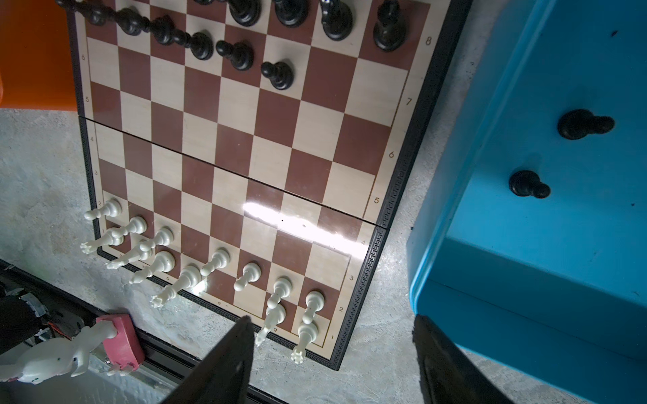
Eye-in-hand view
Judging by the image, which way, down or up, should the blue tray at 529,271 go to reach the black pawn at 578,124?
Up
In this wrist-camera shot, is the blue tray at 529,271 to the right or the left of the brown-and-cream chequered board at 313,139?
Right
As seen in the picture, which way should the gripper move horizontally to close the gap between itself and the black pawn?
Right
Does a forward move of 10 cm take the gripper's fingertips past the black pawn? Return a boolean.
True
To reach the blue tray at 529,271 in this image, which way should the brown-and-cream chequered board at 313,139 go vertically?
Down
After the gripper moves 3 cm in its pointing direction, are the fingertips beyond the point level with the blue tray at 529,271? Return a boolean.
False
